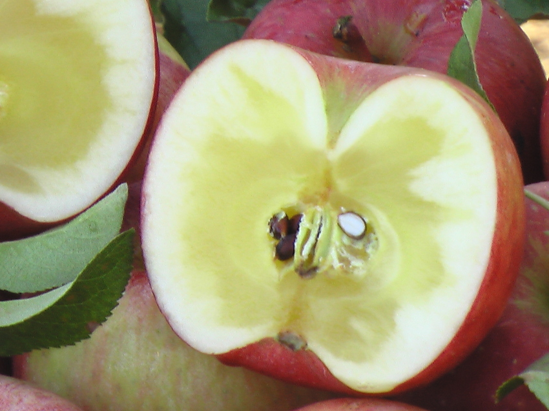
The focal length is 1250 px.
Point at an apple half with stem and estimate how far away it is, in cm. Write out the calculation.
Location: (331, 216)
Opposite edges: (147, 170), (517, 266)
Apparent size = √((517 - 147)² + (266 - 170)²) = 382 px
Real size ≈ 7.9 cm
Distance = focal length × real size / apparent size = 1250 × 7.9 / 382 = 25.9 cm
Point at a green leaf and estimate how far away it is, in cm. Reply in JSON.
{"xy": [42, 309], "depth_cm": 25.7}
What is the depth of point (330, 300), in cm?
26.4
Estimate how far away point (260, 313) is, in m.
0.264
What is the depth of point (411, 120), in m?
0.252
